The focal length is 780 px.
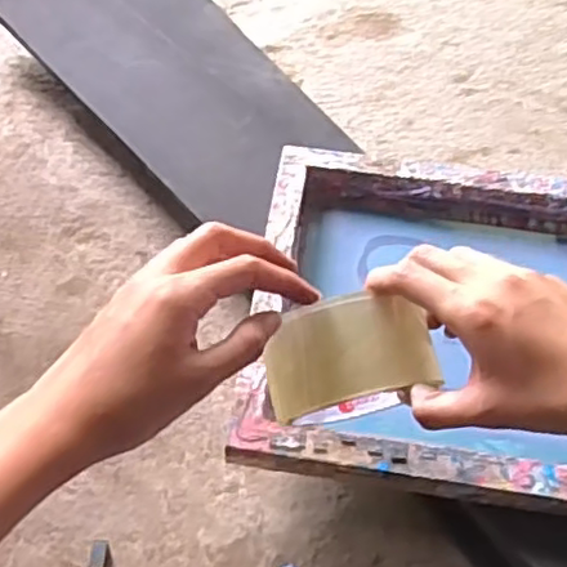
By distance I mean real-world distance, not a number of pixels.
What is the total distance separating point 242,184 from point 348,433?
31.3 cm

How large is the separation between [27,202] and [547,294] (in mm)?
723

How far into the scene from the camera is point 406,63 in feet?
3.544

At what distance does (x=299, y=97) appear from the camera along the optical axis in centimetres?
94.6

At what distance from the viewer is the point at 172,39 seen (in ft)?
3.296

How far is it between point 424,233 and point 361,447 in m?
0.281

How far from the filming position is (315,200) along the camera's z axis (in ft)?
2.727

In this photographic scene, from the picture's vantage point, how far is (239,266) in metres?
0.351

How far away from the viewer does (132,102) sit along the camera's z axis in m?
0.920

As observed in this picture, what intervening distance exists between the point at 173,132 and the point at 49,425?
2.086 ft

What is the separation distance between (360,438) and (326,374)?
11.57 inches

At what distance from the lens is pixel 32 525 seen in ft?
2.335

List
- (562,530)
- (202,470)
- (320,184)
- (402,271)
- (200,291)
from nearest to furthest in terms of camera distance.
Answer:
(200,291) → (402,271) → (562,530) → (202,470) → (320,184)

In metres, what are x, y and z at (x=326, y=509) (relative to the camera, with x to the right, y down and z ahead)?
(0.039, 0.202, 0.724)

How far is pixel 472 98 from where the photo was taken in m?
1.032

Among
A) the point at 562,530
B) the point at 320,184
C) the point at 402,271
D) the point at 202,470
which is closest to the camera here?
the point at 402,271

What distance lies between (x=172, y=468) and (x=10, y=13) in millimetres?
655

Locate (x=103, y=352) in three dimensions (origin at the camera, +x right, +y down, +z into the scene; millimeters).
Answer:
(-74, 28, 322)

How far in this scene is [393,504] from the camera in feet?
2.357

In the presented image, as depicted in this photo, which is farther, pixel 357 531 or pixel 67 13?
pixel 67 13

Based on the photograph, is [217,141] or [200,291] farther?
[217,141]

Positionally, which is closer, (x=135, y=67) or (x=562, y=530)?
(x=562, y=530)

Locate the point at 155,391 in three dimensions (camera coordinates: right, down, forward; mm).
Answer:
(-53, 44, 323)
